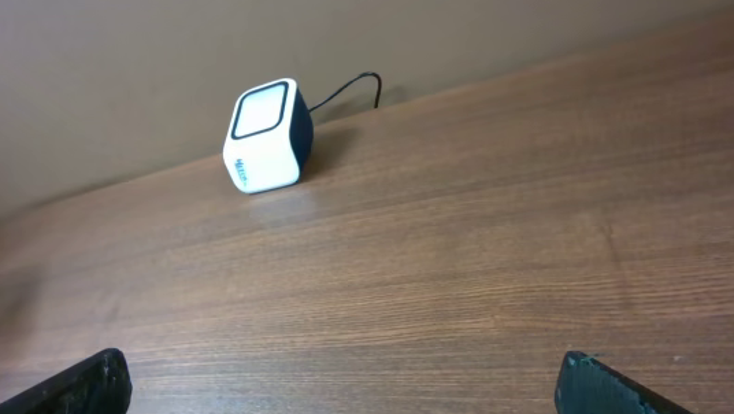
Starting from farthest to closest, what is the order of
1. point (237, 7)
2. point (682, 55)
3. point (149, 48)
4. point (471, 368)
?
point (149, 48) > point (237, 7) > point (682, 55) > point (471, 368)

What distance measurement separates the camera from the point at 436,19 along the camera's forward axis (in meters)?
0.547

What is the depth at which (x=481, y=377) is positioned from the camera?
250 millimetres

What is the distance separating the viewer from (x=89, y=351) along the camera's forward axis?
0.392 m

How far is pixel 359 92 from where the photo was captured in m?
0.615

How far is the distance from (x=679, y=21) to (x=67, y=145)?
0.896 metres

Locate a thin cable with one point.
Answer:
(378, 80)

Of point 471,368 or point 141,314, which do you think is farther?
point 141,314

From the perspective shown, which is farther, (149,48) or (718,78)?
(149,48)

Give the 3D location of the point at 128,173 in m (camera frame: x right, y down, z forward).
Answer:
(-0.417, -0.059, 0.751)

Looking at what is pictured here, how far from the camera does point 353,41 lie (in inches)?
22.63

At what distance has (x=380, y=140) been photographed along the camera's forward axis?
1.720ft

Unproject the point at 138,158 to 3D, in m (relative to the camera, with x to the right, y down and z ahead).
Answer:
(-0.386, -0.082, 0.731)

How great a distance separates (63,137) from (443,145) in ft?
2.126

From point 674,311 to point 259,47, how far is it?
542 mm

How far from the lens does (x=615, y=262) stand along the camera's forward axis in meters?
0.281

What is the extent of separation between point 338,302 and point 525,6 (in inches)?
16.35

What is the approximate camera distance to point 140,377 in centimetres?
34.2
